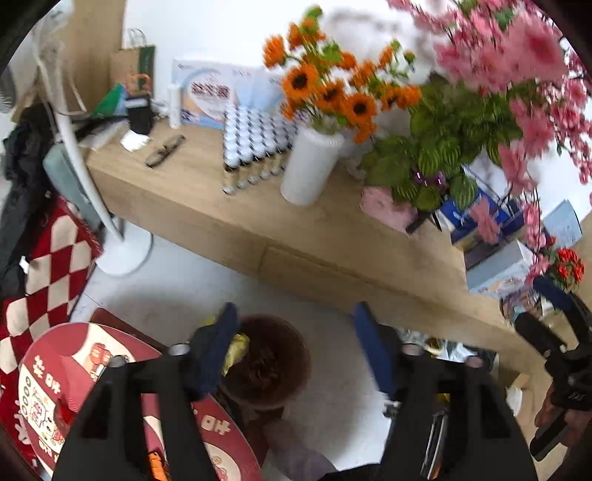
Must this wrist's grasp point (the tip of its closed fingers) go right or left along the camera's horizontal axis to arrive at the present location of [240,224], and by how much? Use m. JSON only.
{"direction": "left", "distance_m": 0.117}

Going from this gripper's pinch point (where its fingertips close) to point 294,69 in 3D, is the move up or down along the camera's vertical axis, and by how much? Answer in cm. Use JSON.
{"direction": "up", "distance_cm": 29.5}

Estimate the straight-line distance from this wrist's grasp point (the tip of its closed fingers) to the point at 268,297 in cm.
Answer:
77.2

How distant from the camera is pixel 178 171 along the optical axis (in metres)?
0.511

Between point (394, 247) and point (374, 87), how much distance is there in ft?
1.336

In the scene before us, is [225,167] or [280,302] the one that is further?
[280,302]

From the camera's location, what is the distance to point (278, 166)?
561 millimetres

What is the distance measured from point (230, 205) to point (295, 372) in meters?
0.489

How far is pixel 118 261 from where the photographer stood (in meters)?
0.725

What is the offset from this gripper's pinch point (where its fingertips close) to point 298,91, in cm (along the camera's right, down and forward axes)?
(0.5, -25.9, 14.6)

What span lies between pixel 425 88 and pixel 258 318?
2.362 feet

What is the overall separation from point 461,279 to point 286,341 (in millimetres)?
604

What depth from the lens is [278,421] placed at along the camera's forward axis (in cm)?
62.8

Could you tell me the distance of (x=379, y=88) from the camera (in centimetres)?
31.2

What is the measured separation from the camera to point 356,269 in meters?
0.507

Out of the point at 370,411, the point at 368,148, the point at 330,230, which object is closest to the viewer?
the point at 330,230

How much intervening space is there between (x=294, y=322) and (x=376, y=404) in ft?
1.708

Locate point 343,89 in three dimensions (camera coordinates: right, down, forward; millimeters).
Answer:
(78, -246, 291)

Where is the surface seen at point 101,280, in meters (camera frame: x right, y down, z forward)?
(-0.803, 0.145, 0.685)

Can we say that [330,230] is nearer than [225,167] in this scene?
No

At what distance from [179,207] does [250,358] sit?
0.531 m

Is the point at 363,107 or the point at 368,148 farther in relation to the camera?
the point at 368,148

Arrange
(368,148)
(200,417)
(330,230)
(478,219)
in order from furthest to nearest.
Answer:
(368,148) > (330,230) > (200,417) > (478,219)

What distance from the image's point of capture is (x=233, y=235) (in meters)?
0.516

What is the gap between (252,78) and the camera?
0.475 metres

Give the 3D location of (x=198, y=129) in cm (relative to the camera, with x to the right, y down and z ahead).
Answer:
(-30.6, -37.0, 61.2)

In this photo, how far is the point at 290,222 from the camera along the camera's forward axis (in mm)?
523
